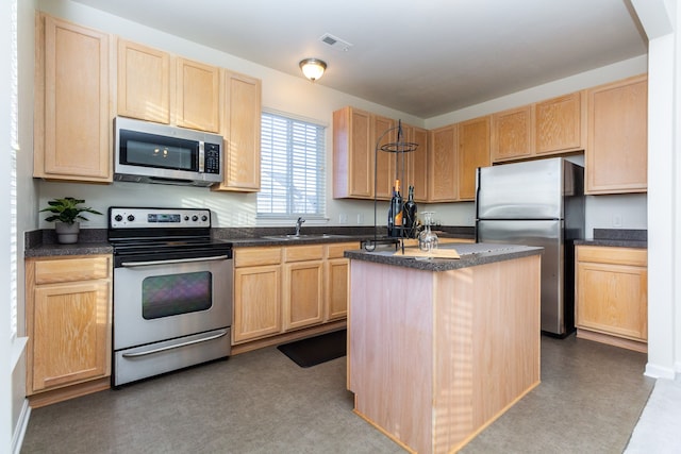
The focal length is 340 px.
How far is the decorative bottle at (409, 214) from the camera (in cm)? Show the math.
Edge pixels: (410, 185), (410, 238)
True span ≈ 27.9 cm
Span in pixels = 238 - 185 = 53 px
Depth = focal length × true span / span in pixels = 340 × 27.9 / 53 = 179.0 cm
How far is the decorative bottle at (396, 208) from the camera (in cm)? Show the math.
Edge pixels: (397, 179), (394, 237)
True span ≈ 30.6 cm
Span in pixels = √((397 - 394)² + (237 - 179)²) = 58 px
Depth = focal length × true span / span in pixels = 340 × 30.6 / 58 = 179.4 cm
